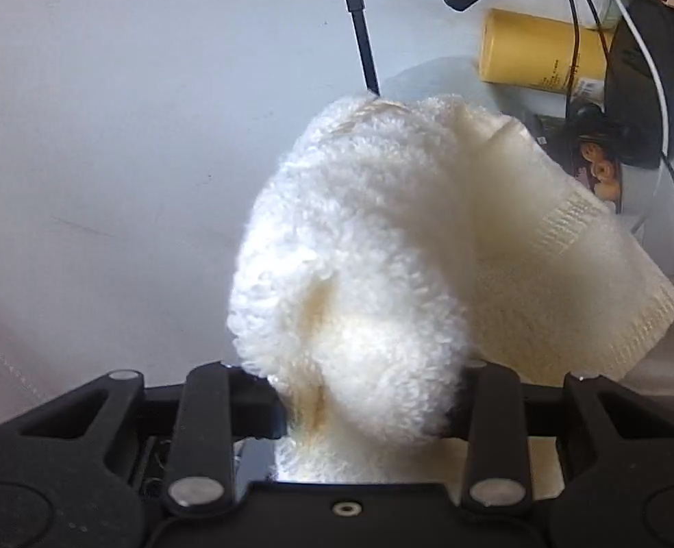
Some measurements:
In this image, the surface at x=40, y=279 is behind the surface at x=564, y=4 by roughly 70.9 cm.
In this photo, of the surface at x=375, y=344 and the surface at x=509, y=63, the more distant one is the surface at x=509, y=63.
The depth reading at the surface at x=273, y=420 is 9.8 cm.
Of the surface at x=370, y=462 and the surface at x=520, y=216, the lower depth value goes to the surface at x=370, y=462.
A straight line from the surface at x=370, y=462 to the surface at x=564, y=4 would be 57.1 cm long.
